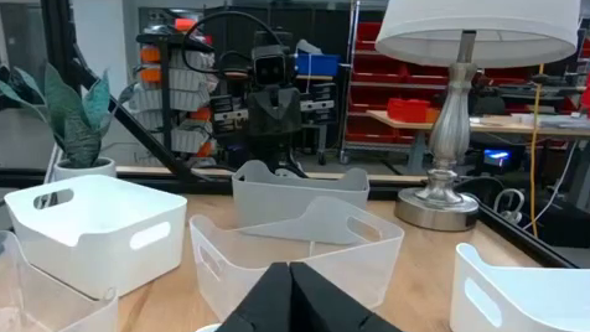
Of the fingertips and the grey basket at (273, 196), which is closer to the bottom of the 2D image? the fingertips
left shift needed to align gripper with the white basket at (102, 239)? yep
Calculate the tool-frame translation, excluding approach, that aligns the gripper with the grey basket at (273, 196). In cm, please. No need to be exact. right: 2 cm and down: 12 cm
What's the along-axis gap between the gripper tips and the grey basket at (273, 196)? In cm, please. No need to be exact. about 43 cm
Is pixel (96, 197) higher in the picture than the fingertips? yep
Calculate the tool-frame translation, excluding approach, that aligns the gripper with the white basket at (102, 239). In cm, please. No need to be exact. left: 15 cm and down: 11 cm
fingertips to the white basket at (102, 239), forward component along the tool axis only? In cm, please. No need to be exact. about 26 cm
